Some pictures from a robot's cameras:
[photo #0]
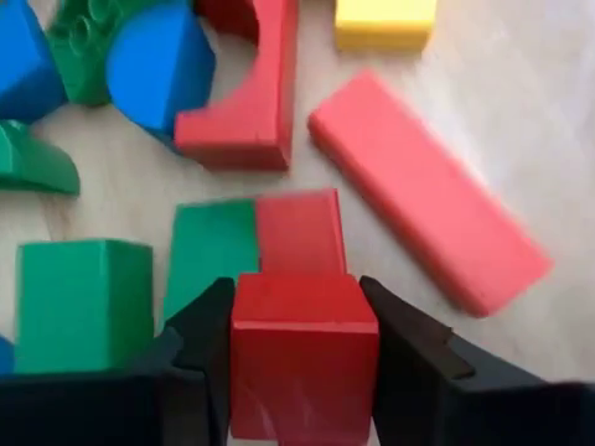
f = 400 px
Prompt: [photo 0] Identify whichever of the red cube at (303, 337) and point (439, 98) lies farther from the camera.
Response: Point (439, 98).

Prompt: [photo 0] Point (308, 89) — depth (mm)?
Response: 138 mm.

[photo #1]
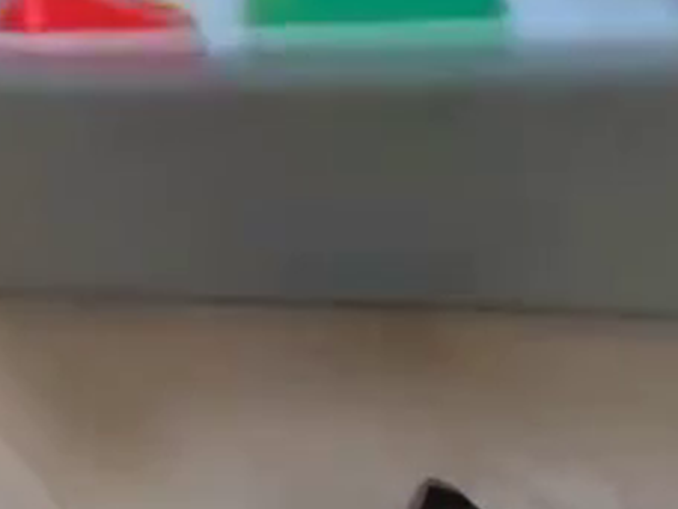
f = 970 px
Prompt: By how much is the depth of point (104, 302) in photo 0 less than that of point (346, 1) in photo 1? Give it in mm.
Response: 28 mm.

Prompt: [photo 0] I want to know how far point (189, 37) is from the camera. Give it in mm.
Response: 119 mm.

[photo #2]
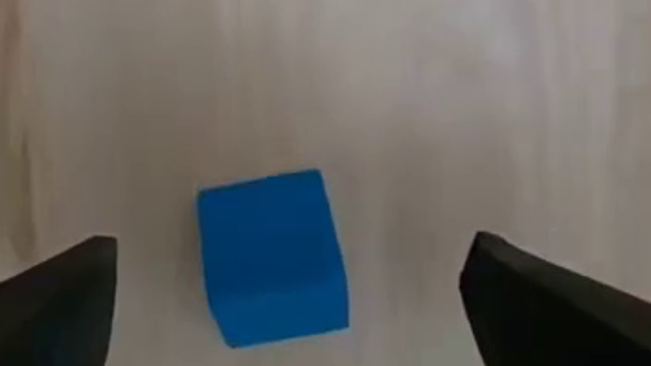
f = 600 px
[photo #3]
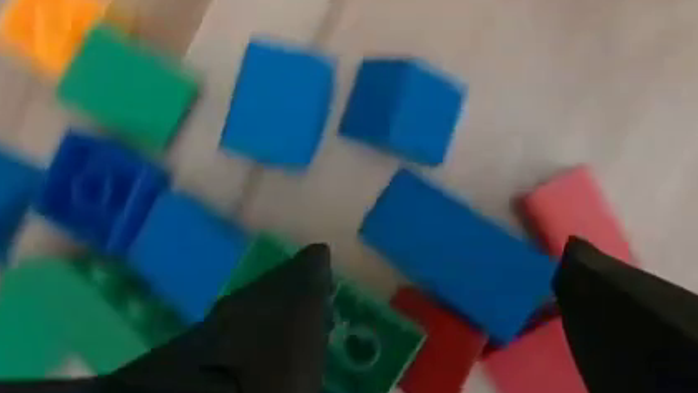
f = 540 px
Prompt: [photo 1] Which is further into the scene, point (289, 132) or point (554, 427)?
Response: Point (554, 427).

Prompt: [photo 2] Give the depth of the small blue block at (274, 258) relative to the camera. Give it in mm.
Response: 128 mm.

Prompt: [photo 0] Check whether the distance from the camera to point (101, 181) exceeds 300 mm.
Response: No.

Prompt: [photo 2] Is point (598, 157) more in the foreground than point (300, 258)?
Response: No.

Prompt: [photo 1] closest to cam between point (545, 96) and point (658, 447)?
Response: Point (545, 96).

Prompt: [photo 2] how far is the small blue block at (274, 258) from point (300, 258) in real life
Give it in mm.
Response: 5 mm.

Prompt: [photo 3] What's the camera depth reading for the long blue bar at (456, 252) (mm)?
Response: 173 mm.

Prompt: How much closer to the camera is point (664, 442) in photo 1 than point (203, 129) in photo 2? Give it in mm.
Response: 23 mm.

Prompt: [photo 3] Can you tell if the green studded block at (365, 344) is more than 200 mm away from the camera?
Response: No.

